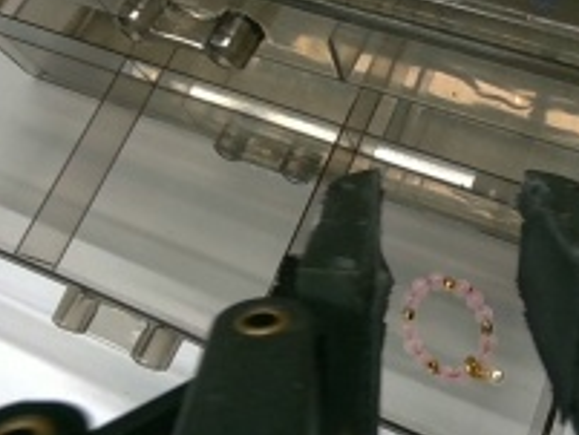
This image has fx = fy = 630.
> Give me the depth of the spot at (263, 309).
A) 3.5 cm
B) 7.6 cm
B
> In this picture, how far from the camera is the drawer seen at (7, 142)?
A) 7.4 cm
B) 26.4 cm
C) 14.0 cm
B
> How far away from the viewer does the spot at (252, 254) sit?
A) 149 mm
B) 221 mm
B
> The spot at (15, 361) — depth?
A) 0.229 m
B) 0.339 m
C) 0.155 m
A
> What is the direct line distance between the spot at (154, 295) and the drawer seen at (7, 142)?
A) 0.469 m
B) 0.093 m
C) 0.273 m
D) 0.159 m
B
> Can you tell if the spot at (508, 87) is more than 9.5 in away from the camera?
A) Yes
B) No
B
